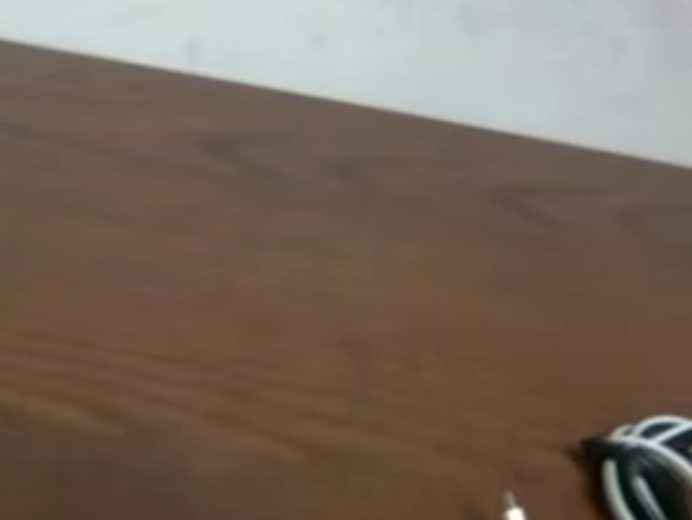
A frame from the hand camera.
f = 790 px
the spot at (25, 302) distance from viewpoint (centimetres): 36.1
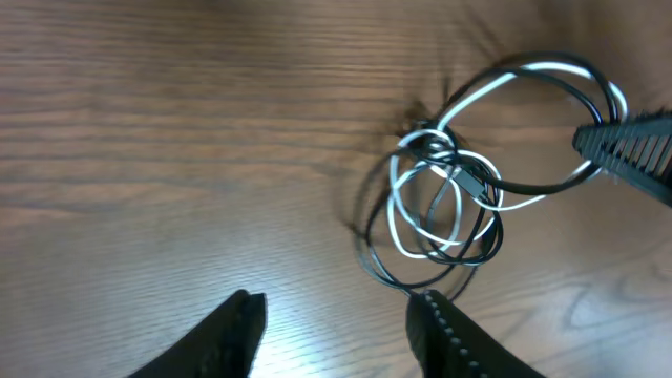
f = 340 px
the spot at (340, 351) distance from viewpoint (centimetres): 29.7
